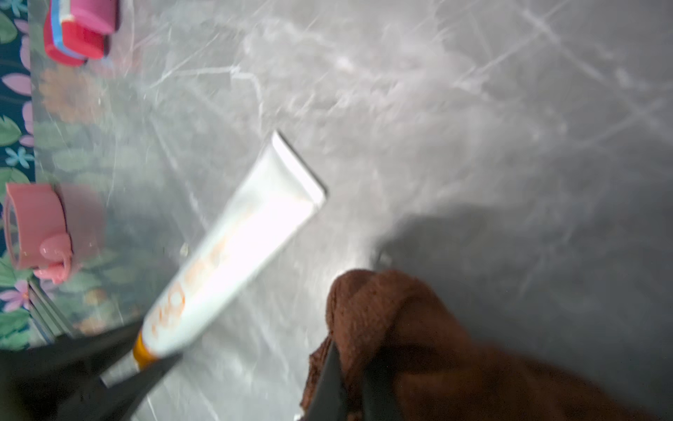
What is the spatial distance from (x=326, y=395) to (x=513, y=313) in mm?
75

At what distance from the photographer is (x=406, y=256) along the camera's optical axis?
0.109 m

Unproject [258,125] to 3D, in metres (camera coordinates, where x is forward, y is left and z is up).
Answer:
(0.150, 0.055, 0.048)

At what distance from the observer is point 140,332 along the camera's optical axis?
0.557ft

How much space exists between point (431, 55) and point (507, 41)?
0.027 m

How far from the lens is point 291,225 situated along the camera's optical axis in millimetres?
137

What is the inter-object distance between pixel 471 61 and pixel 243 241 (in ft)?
0.464

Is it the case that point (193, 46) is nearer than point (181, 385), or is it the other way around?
point (193, 46)

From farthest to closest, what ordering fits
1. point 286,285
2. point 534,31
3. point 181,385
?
point 181,385 > point 286,285 > point 534,31

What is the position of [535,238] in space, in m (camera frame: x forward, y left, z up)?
(0.086, -0.070, -0.011)

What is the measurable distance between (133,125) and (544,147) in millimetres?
323

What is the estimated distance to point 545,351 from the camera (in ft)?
0.284

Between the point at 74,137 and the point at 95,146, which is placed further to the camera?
the point at 74,137

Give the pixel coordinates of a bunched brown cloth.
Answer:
(400, 328)

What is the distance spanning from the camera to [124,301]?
10.50 inches

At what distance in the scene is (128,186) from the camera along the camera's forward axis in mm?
245

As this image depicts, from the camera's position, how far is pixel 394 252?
0.112 meters

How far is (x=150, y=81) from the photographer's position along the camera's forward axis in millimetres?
212
